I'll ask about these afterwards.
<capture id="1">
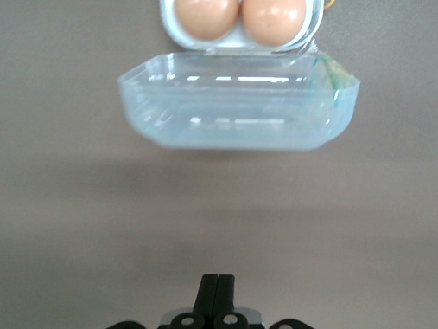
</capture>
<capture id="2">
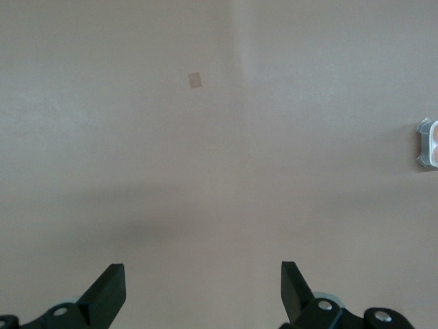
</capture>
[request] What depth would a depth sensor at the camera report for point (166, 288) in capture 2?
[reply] 610 millimeters
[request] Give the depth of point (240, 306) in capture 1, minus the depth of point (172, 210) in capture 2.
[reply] -294 millimeters
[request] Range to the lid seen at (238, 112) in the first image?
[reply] 169 millimeters
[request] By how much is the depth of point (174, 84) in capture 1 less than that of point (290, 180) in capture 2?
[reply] 331 millimeters
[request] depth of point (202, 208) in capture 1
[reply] 276 millimeters
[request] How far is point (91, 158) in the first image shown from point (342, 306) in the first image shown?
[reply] 247 millimeters
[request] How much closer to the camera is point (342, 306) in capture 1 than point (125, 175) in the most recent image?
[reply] 288 millimeters
